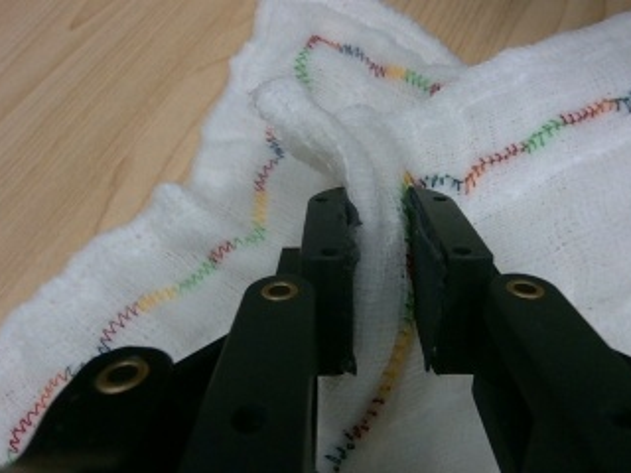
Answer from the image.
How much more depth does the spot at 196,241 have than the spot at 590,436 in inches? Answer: 3.1
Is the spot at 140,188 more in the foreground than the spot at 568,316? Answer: no
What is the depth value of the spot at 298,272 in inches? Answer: 3.4
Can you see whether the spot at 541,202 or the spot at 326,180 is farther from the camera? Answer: spot at 326,180
